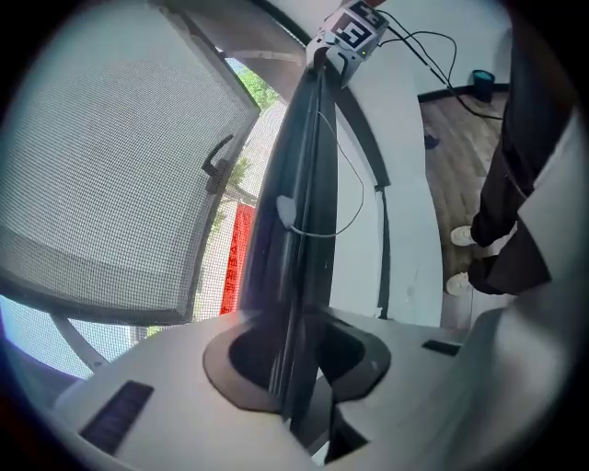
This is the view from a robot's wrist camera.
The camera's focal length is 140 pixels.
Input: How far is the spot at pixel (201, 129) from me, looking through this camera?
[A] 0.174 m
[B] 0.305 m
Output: B
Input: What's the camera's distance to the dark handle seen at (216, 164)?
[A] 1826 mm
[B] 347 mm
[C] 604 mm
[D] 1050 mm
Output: B
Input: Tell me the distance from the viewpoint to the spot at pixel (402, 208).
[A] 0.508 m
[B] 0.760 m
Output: B
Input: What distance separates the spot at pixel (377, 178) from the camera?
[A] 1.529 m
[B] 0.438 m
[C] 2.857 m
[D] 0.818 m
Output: D
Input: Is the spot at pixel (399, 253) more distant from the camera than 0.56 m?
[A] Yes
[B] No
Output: A
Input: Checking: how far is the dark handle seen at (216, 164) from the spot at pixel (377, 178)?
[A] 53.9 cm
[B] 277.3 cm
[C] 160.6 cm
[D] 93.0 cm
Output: D
